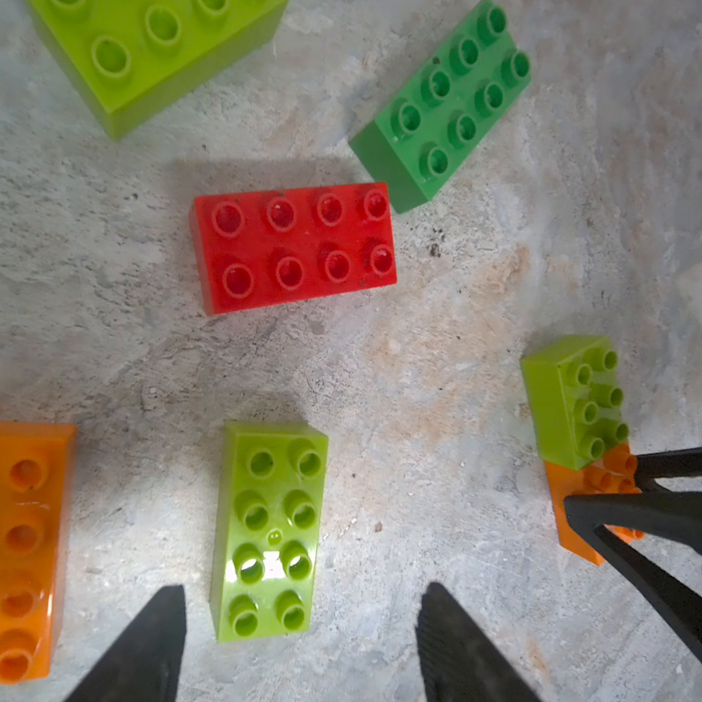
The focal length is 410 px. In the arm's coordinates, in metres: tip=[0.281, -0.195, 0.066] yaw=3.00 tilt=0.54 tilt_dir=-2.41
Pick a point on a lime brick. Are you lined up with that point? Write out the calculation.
Lime brick: at (276, 457)
Going straight down, the gripper lands at: (264, 532)
Gap right in the picture ≈ 0.003 m
Gap up in the picture ≈ 0.023 m
Picture right, in the arm's axes = (cos(yaw), sin(yaw)) = (cos(3.00), sin(3.00)) = (-0.990, 0.141)
Picture up, in the arm's axes = (-sin(yaw), cos(yaw)) = (-0.141, -0.990)
Move = gap right · picture right + gap up · picture up = 0.003 · (-0.990, 0.141) + 0.023 · (-0.141, -0.990) = (-0.006, -0.022) m
New position = tip + move = (0.281, -0.195) + (-0.006, -0.022) = (0.275, -0.217) m
Distance to move = √((-0.006)² + (-0.022)²) = 0.023 m
Lined up (within 0.02 m)? 0.023 ≥ 0.02, so no
